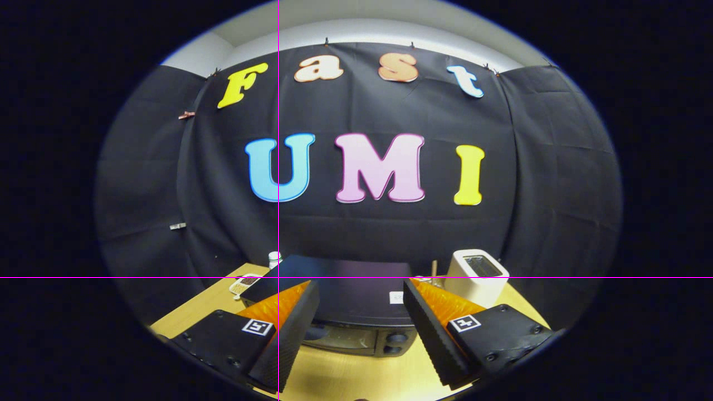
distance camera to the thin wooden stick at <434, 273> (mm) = 495
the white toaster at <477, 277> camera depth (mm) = 362
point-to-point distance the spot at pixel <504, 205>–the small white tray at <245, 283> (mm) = 1275
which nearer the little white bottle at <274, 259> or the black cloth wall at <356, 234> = little white bottle
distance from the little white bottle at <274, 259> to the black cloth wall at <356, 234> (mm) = 374
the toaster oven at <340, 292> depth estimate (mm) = 304
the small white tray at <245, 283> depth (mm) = 513
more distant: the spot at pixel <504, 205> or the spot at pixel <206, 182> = spot at pixel <504, 205>
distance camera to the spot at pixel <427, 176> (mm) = 730
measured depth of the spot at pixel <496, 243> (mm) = 810
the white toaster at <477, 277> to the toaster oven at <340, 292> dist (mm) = 340
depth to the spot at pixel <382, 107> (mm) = 666
